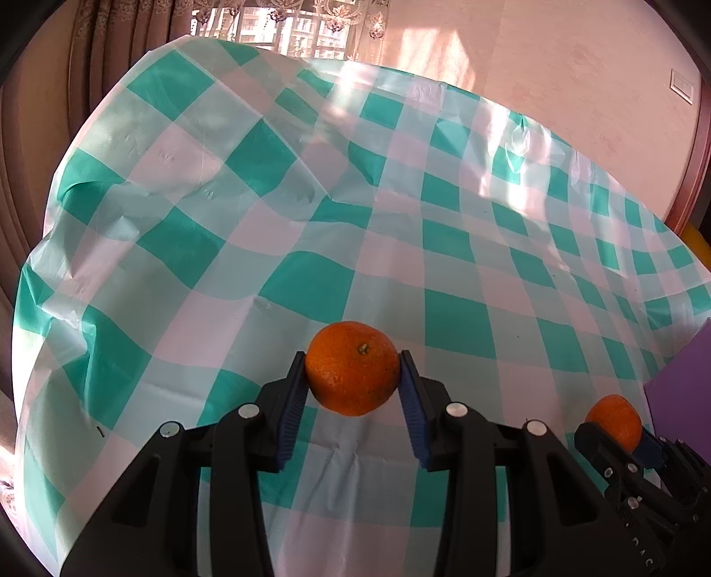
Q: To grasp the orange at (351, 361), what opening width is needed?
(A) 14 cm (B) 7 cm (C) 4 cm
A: C
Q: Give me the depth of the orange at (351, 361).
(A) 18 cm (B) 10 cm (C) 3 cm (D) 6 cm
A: B
